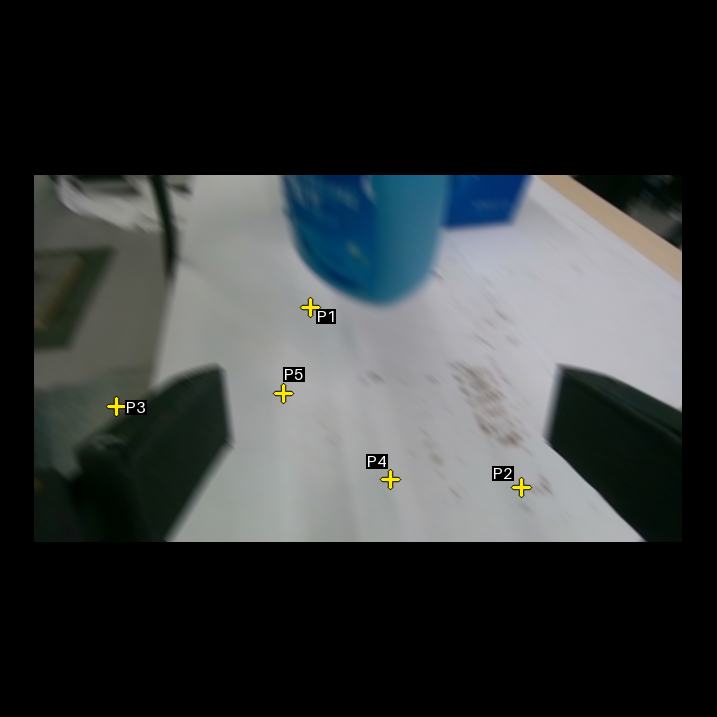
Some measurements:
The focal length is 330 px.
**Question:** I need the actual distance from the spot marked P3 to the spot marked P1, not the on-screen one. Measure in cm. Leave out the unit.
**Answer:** 23.9

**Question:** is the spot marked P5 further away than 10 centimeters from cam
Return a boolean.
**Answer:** True

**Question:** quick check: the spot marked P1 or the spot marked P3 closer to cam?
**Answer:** spot marked P1

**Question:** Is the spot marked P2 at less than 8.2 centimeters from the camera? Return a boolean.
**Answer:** False

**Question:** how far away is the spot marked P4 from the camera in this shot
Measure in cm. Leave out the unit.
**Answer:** 20.4

